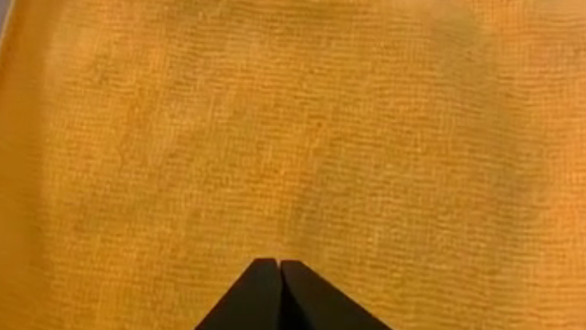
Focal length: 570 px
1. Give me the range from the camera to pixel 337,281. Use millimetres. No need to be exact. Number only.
151
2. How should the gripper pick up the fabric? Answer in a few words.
Pinch a fold and lift gently
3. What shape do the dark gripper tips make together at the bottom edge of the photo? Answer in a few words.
Roughly a triangle pointing upward
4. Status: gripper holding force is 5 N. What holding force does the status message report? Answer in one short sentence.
The reported holding force is 5 N.
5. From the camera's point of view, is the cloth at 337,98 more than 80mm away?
yes
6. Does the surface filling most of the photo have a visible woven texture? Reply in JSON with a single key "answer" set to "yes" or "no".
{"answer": "yes"}
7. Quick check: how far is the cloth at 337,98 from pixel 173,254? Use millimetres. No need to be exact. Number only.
66
